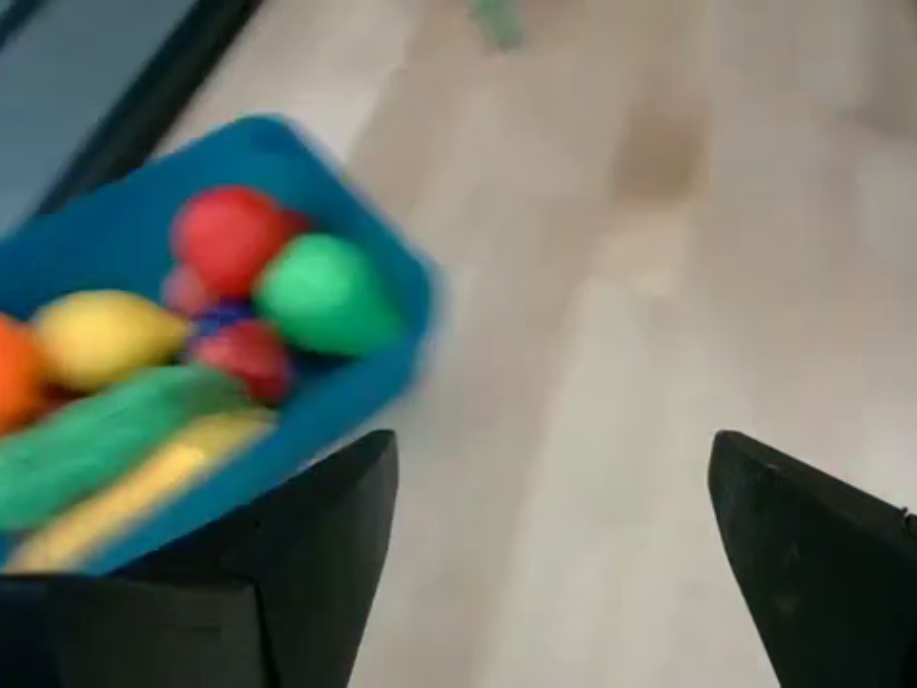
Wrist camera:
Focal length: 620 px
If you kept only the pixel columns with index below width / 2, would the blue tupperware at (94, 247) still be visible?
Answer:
yes
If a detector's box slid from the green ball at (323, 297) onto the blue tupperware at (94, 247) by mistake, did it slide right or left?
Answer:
left
